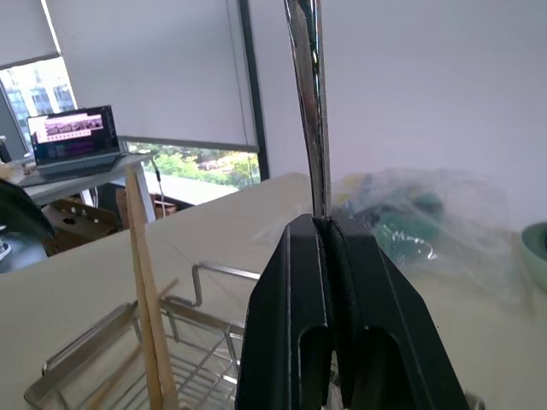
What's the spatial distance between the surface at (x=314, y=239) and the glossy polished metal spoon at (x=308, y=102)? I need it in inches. It's about 1.2 inches.
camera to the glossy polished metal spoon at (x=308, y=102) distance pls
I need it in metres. It's 0.078 metres away.
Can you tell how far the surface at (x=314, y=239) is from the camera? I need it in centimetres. Roughly 7.6 centimetres from the viewpoint.
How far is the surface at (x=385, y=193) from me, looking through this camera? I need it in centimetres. Looks like 50.4 centimetres.
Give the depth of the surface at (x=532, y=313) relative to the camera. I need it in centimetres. Approximately 34.4 centimetres.
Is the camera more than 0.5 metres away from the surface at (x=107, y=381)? No.
